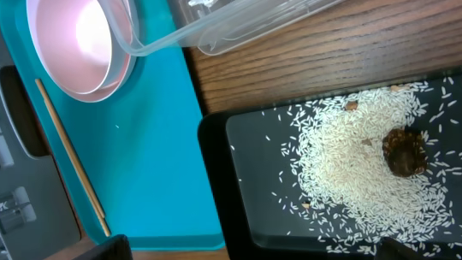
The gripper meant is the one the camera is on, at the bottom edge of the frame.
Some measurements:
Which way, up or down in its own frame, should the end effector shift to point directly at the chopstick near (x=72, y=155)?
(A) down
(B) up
A
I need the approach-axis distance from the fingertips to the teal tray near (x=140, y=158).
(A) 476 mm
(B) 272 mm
B
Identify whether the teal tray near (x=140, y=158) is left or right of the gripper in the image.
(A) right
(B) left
B
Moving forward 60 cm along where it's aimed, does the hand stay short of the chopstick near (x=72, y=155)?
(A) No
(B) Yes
A
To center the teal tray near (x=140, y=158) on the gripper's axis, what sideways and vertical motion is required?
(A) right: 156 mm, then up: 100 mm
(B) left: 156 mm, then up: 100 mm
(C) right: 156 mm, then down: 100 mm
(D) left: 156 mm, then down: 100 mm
D
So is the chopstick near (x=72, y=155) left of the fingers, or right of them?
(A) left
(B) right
A
